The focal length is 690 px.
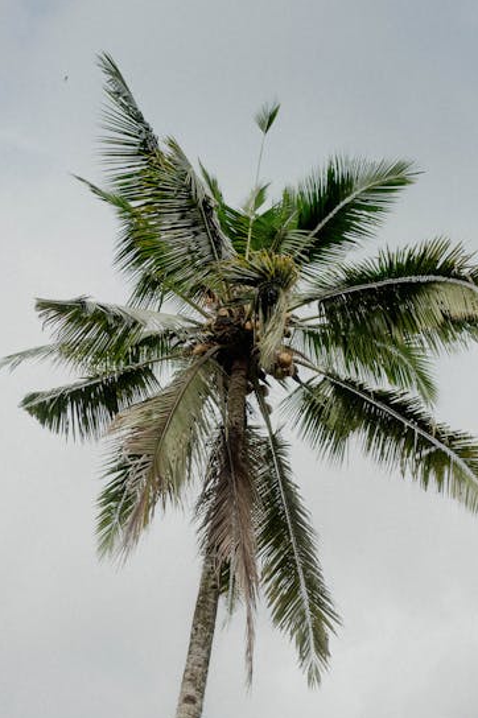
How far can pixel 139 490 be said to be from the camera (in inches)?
236

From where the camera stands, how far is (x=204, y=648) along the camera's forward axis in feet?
20.3

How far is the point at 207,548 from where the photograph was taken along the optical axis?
6554mm

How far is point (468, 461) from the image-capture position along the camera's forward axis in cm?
751

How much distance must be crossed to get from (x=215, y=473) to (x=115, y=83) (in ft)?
13.8

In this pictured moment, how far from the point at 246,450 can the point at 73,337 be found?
2469mm

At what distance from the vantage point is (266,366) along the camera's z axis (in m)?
6.37

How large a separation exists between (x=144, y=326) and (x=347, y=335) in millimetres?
2262

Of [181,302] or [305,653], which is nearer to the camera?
[305,653]

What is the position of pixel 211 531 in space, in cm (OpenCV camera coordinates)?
(-26, 165, 658)

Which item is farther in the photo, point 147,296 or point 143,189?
point 147,296

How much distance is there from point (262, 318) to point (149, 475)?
203 centimetres

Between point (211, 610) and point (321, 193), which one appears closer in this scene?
point (211, 610)

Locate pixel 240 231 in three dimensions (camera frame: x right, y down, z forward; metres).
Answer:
(0.02, -1.61, 8.87)

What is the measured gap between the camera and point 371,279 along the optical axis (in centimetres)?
745

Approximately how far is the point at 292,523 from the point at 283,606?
951mm

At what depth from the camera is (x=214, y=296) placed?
27.1ft

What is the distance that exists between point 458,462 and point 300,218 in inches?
132

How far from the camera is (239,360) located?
777 centimetres

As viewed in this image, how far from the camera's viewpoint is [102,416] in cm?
889

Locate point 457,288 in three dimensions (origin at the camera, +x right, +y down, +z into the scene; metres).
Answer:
(2.21, -0.71, 7.06)
